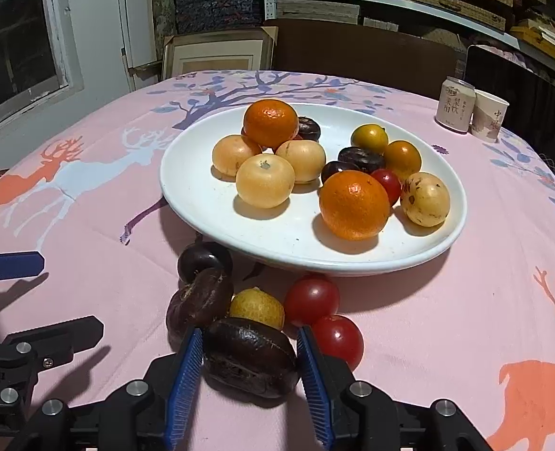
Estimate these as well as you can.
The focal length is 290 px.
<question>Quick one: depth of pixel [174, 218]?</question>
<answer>around 22.3 cm</answer>
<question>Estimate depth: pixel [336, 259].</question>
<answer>around 18.2 cm</answer>
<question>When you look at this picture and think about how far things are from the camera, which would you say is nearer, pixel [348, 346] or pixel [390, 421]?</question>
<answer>pixel [390, 421]</answer>
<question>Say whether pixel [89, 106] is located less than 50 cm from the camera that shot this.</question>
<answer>no</answer>
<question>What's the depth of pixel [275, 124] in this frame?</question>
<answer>around 22.7 cm</answer>
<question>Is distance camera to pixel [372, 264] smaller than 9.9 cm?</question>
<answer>no</answer>
